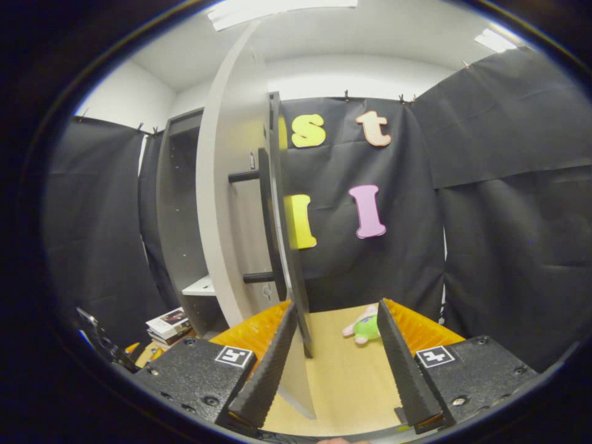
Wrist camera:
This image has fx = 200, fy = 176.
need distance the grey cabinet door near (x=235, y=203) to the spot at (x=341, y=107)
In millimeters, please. 1116 mm.
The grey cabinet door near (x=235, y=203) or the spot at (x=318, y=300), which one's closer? The grey cabinet door near (x=235, y=203).
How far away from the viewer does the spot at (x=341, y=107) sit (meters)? 0.954 m.
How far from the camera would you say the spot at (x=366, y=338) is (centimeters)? 50.7 cm.
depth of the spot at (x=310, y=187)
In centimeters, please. 95.1 cm.
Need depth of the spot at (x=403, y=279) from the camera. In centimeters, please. 85.1 cm.
